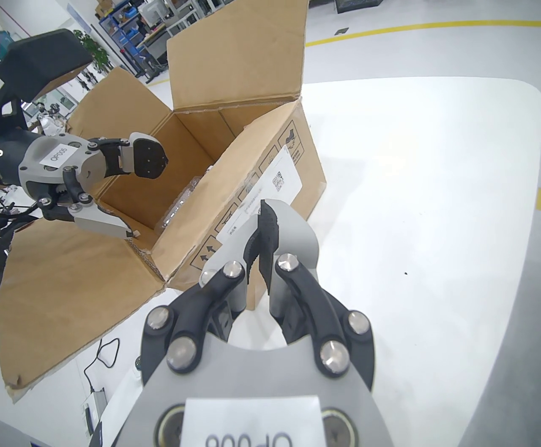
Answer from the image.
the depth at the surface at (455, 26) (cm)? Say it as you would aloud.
one hundred twenty-six centimetres
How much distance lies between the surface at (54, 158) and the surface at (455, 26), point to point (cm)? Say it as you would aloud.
two hundred thirty-seven centimetres
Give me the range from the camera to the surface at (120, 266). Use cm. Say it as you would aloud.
nineteen centimetres
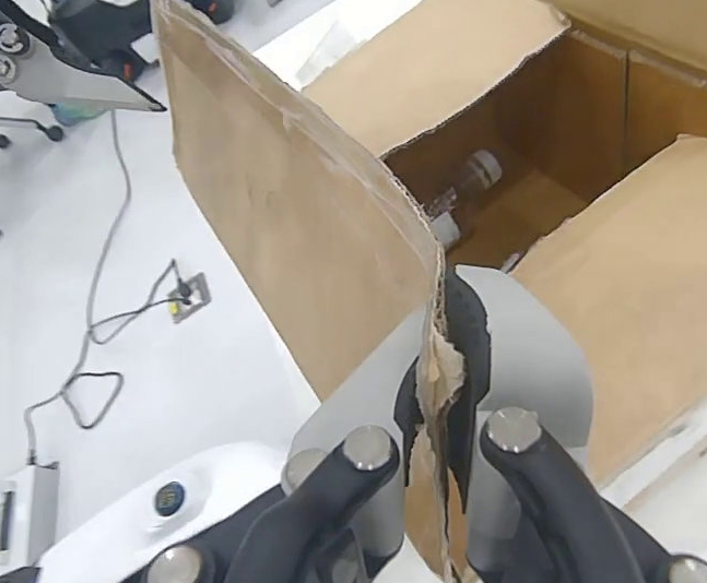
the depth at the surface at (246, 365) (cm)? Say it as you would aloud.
one hundred twenty-eight centimetres
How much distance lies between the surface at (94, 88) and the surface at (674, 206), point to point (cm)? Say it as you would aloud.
twenty-five centimetres
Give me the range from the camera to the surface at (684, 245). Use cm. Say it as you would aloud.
twenty-one centimetres
